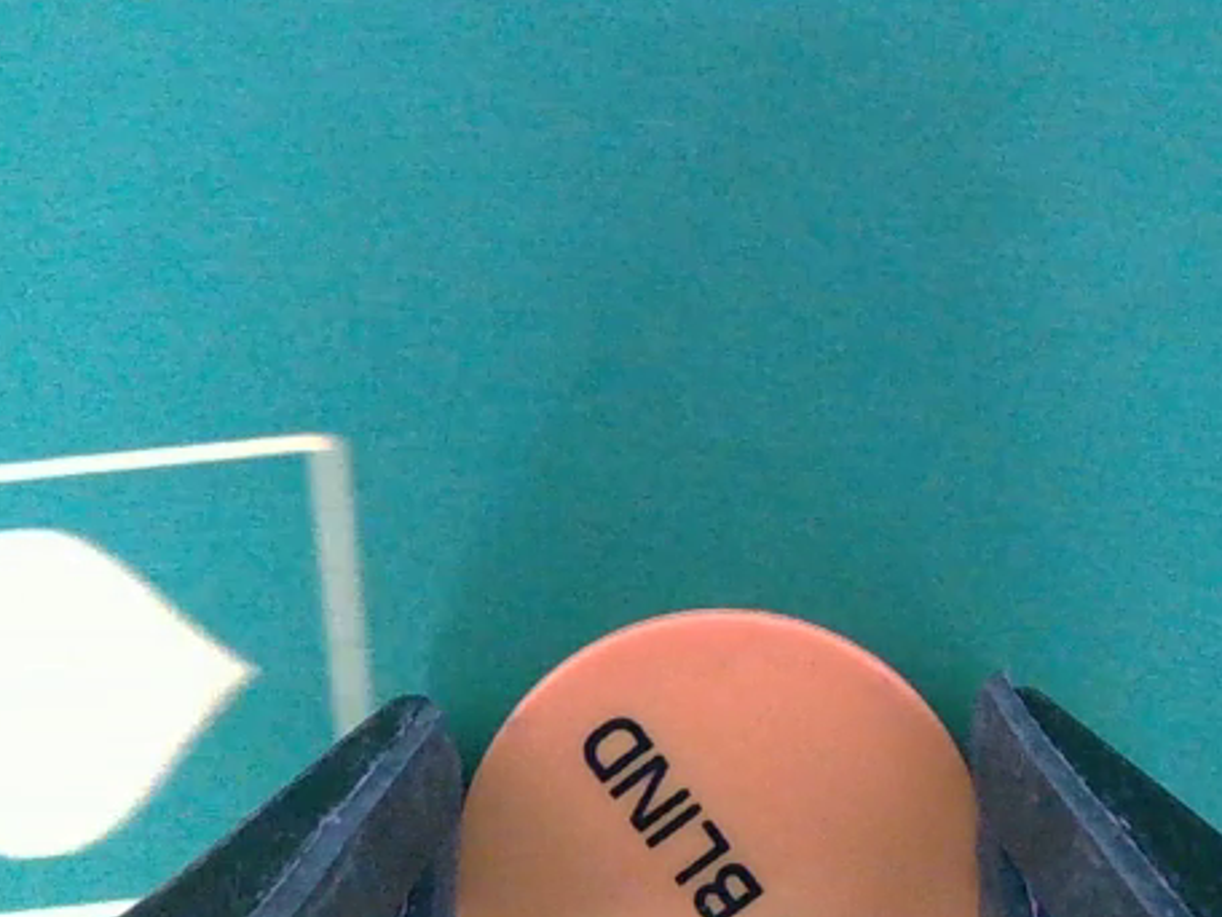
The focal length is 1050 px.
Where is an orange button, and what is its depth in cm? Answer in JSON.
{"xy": [722, 811], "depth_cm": 8.9}
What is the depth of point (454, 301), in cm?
9.8
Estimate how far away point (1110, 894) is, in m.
0.07
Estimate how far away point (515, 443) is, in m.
0.10
